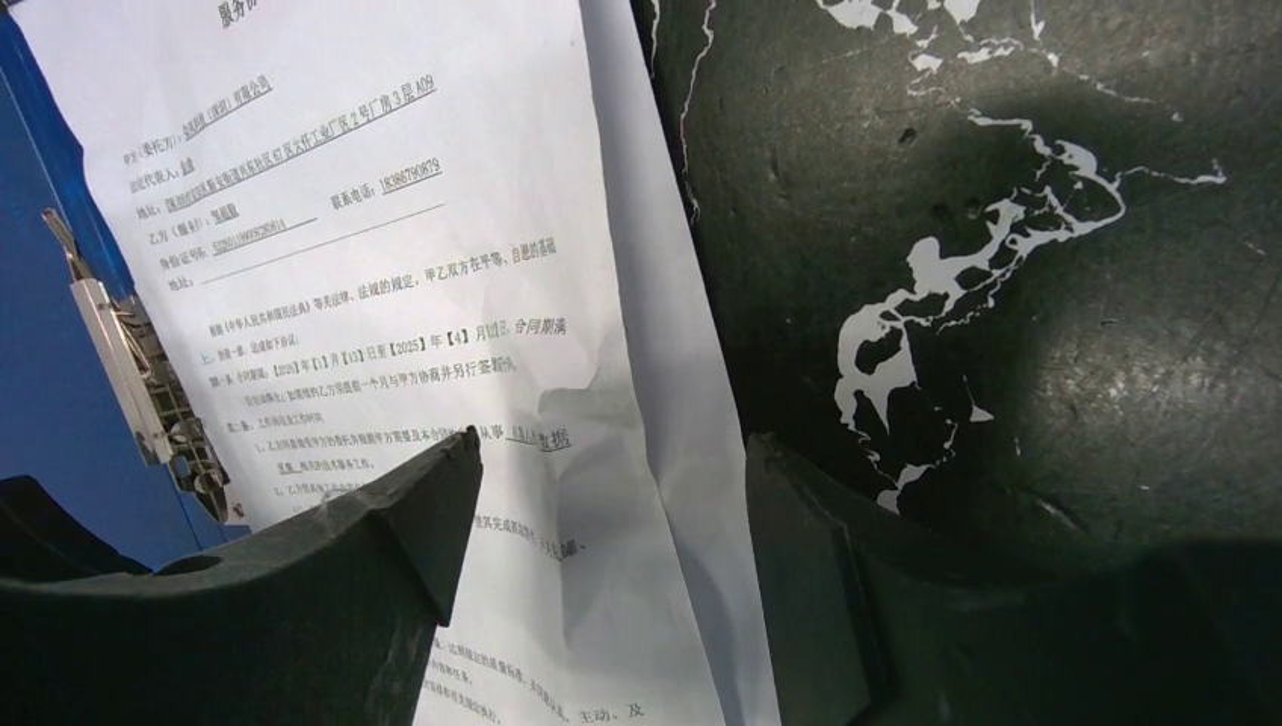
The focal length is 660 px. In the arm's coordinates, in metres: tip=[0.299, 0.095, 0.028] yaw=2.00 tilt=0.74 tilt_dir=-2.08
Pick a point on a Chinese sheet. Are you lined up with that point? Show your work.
Chinese sheet: at (345, 147)
Going straight down, the gripper lands at: (644, 421)
Error right in the image ≈ -0.091 m
Error up in the image ≈ 0.067 m
Image right, in the arm's axes = (cos(yaw), sin(yaw)) = (cos(2.00), sin(2.00)) = (-0.416, 0.909)
Image up, in the arm's axes = (-sin(yaw), cos(yaw)) = (-0.909, -0.416)
Move = error right × image right + error up × image up = -0.091 × (-0.416, 0.909) + 0.067 × (-0.909, -0.416) = (-0.023, -0.111) m
Target = tip + move = (0.299, 0.095) + (-0.023, -0.111) = (0.276, -0.016) m
Length of the move = √((-0.023)² + (-0.111)²) = 0.113 m
Lined up (within 0.02 m)? 0.113 ≥ 0.02, so no
